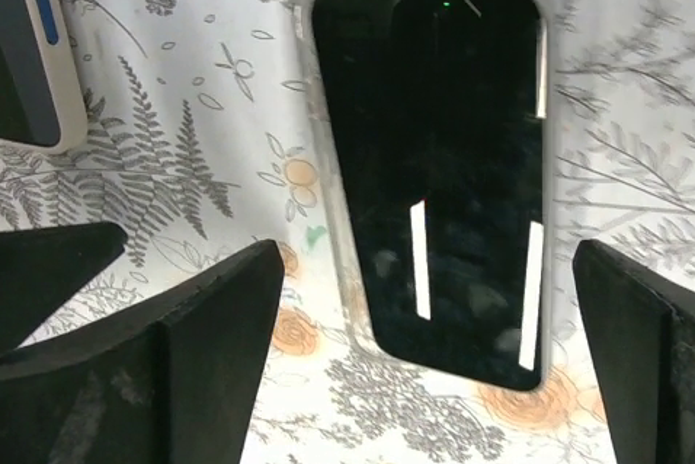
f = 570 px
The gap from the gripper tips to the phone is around 16.9 centimetres.
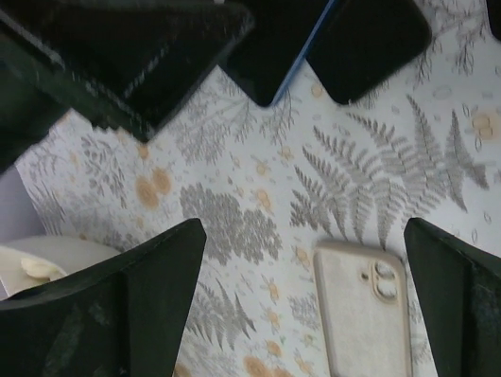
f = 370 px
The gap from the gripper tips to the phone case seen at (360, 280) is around 15.7 centimetres.
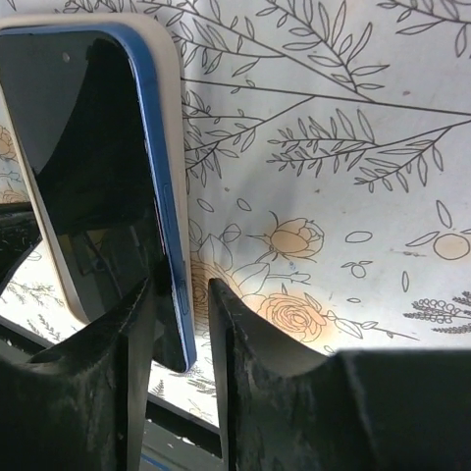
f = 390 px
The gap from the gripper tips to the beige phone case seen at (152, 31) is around 8.9 centimetres.
